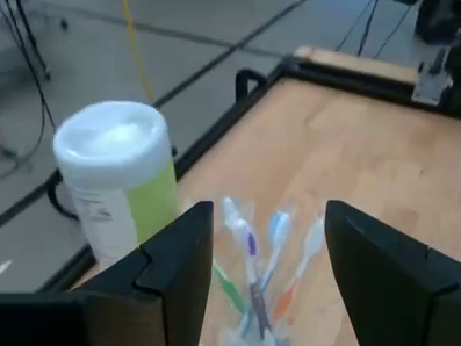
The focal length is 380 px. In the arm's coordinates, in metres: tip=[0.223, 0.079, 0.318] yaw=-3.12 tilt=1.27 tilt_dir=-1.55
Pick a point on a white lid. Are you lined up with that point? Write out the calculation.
White lid: pixel (112, 144)
Going straight down, the gripper lands: below the picture
Gap right in the picture: about -0.119 m
Gap up in the picture: about 0.189 m
Picture right, in the arm's axes = (cos(yaw), sin(yaw)) = (cos(-3.12), sin(-3.12)) = (-1.000, -0.022)
Picture up, in the arm's axes = (-sin(yaw), cos(yaw)) = (0.022, -1.000)
Move = gap right * picture right + gap up * picture up = -0.119 * (-1.000, -0.022) + 0.189 * (0.022, -1.000) = (0.123, -0.186) m
Goal = tip + move = (0.223, 0.079) + (0.123, -0.186) = (0.346, -0.107) m
Length of the move = sqrt(0.123^2 + (-0.186)^2) = 0.223 m
Lined up (within 0.02 m)? 0.223 >= 0.02, so no
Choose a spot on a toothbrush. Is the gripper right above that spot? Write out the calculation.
Toothbrush: pixel (314, 238)
Going straight down, the gripper lands: below the picture
Gap right in the picture: about 0.092 m
Gap up in the picture: about 0.250 m
Picture right, in the arm's axes = (cos(yaw), sin(yaw)) = (cos(-3.12), sin(-3.12)) = (-1.000, -0.022)
Picture up, in the arm's axes = (-sin(yaw), cos(yaw)) = (0.022, -1.000)
Move = gap right * picture right + gap up * picture up = 0.092 * (-1.000, -0.022) + 0.250 * (0.022, -1.000) = (-0.086, -0.252) m
Goal = tip + move = (0.223, 0.079) + (-0.086, -0.252) = (0.137, -0.173) m
Length of the move = sqrt((-0.086)^2 + (-0.252)^2) = 0.266 m
Lined up (within 0.02 m)? 0.266 >= 0.02, so no
